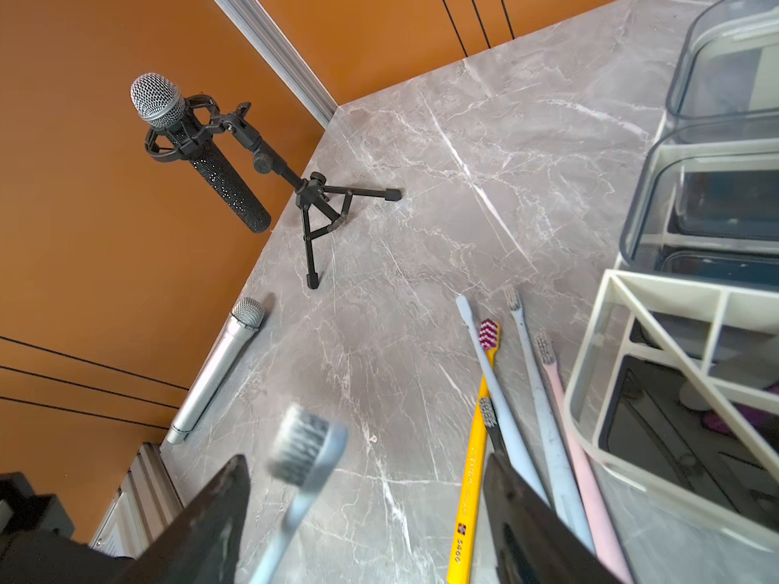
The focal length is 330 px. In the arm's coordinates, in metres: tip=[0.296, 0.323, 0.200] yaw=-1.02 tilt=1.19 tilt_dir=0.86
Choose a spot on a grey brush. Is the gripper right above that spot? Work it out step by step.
Grey brush: at (488, 412)
Spot straight below the gripper: (539, 510)
Error right in the picture ≈ -0.016 m
Error up in the picture ≈ 0.058 m
Picture right, in the arm's axes = (cos(yaw), sin(yaw)) = (cos(-1.02), sin(-1.02)) = (0.523, -0.852)
Picture up, in the arm's axes = (-sin(yaw), cos(yaw)) = (0.852, 0.523)
Move = error right × picture right + error up × picture up = -0.016 × (0.523, -0.852) + 0.058 × (0.852, 0.523) = (0.041, 0.044) m
New position = tip + move = (0.296, 0.323) + (0.041, 0.044) = (0.337, 0.367) m
Length of the move = √(0.041² + 0.044²) = 0.060 m
Lined up (within 0.02 m)? 0.060 ≥ 0.02, so no
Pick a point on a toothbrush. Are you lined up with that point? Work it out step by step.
Toothbrush: at (566, 495)
Spot straight below the gripper: (539, 510)
Error right in the picture ≈ 0.019 m
Error up in the picture ≈ 0.006 m
Picture right, in the arm's axes = (cos(yaw), sin(yaw)) = (cos(-1.02), sin(-1.02)) = (0.523, -0.852)
Picture up, in the arm's axes = (-sin(yaw), cos(yaw)) = (0.852, 0.523)
Move = error right × picture right + error up × picture up = 0.019 × (0.523, -0.852) + 0.006 × (0.852, 0.523) = (0.015, -0.013) m
New position = tip + move = (0.296, 0.323) + (0.015, -0.013) = (0.311, 0.310) m
Length of the move = √(0.015² + (-0.013)²) = 0.01985 m
Lined up (within 0.02 m)? 0.01985 < 0.02, so yes
